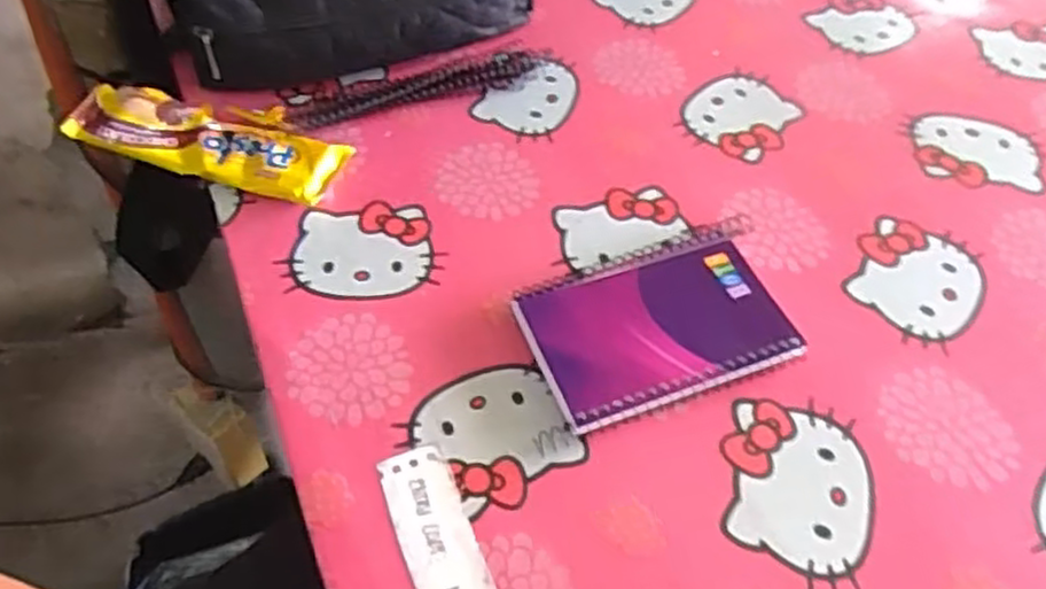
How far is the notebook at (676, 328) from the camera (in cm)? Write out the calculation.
Edges: (541, 373), (767, 289)
Real size ≈ 12.9 cm
Size in pixels = √((767 - 541)² + (373 - 289)²) = 241 px
Focal length ≈ 840 px
Depth = focal length · real size / size in pixels = 840 · 12.9 / 241 = 45.0 cm
